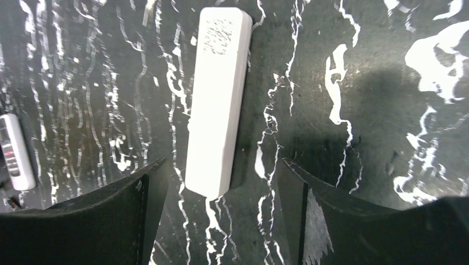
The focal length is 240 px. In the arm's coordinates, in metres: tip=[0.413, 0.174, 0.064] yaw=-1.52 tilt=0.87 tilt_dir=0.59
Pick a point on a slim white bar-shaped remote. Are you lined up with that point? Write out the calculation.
Slim white bar-shaped remote: at (225, 24)
Where the gripper would land if lowered straight down: (259, 147)
Error right in the image ≈ -0.016 m
Error up in the image ≈ 0.092 m
Image right, in the arm's axes = (cos(yaw), sin(yaw)) = (cos(-1.52), sin(-1.52)) = (0.051, -0.999)
Image up, in the arm's axes = (-sin(yaw), cos(yaw)) = (0.999, 0.051)
Move = error right × image right + error up × image up = -0.016 × (0.051, -0.999) + 0.092 × (0.999, 0.051) = (0.091, 0.021) m
New position = tip + move = (0.413, 0.174) + (0.091, 0.021) = (0.504, 0.195) m
Length of the move = √(0.091² + 0.021²) = 0.093 m
Lined up (within 0.02 m)? 0.093 ≥ 0.02, so no
